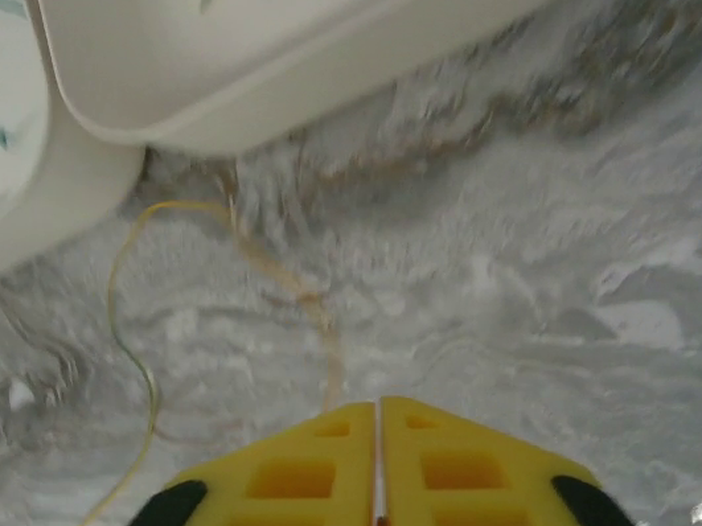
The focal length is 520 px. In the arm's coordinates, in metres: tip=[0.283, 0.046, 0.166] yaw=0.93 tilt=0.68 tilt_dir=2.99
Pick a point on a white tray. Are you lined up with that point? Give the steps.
White tray: pixel (324, 13)
Going straight down, the gripper lands at: (494, 350)
Error right in the image ≈ -0.078 m
Error up in the image ≈ 0.175 m
Image right, in the arm's axes = (cos(yaw), sin(yaw)) = (cos(0.93), sin(0.93)) = (0.598, 0.802)
Image up, in the arm's axes = (-sin(yaw), cos(yaw)) = (-0.802, 0.598)
Move = error right × image right + error up × image up = -0.078 × (0.598, 0.802) + 0.175 × (-0.802, 0.598) = (-0.187, 0.042) m
New position = tip + move = (0.283, 0.046) + (-0.187, 0.042) = (0.096, 0.088) m
Distance to move = √((-0.187)² + 0.042²) = 0.192 m
Lined up (within 0.02 m)? 0.192 ≥ 0.02, so no
